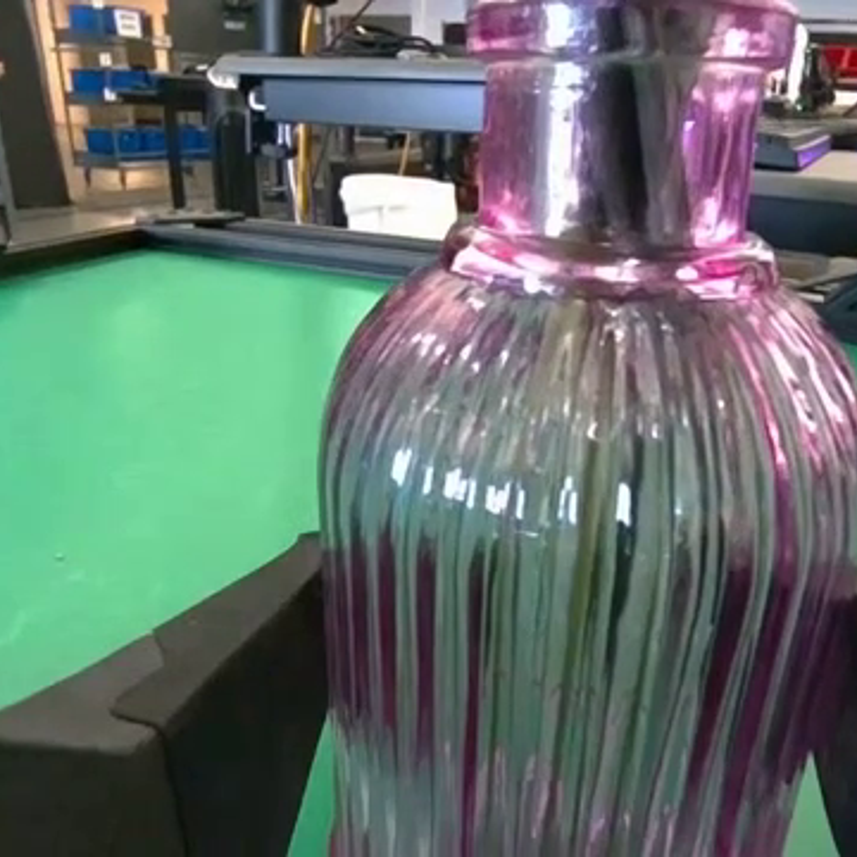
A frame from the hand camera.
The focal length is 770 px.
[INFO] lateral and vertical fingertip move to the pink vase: right: 1 mm; up: 30 mm
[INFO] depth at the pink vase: 71 mm
